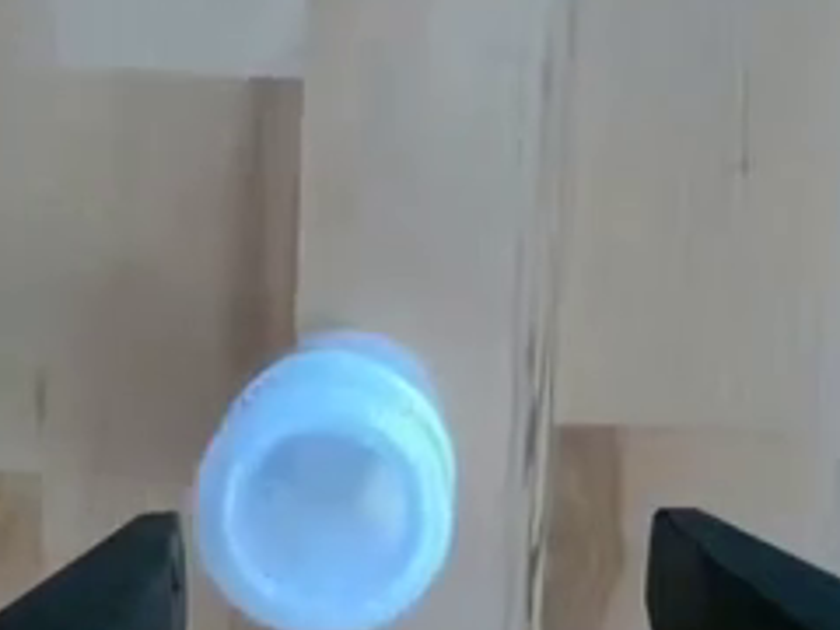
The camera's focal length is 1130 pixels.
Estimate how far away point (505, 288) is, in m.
0.188
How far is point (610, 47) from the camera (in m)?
0.183
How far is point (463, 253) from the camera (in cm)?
18.8
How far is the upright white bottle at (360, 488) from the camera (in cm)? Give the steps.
Real span ≈ 3.1 cm
Opposite edges: (197, 488), (456, 488)
Span in the image = 456 - 197 = 259 px
Depth = focal length × real span / span in the image = 1130 × 3.1 / 259 = 13.5 cm
